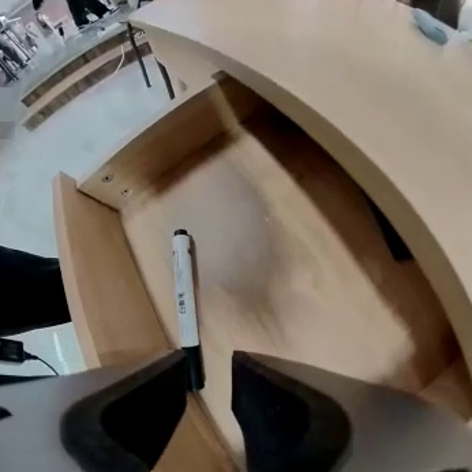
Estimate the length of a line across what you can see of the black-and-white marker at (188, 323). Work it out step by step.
Physical span ≈ 15.2 cm
Opposite edges: (179, 229), (195, 391)
Span in pixels = √((195 − 179)² + (391 − 229)²) = 163 px
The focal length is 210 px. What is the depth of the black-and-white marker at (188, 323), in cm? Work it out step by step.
Depth = focal length × physical span ÷ span in pixels = 210 × 15.2 ÷ 163 = 19.6 cm
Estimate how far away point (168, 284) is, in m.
0.202
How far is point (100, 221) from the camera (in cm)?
20.2
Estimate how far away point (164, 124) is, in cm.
18.0
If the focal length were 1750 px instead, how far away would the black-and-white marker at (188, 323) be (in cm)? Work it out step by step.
Depth = focal length × physical span ÷ span in pixels = 1750 × 15.2 ÷ 163 = 163.2 cm
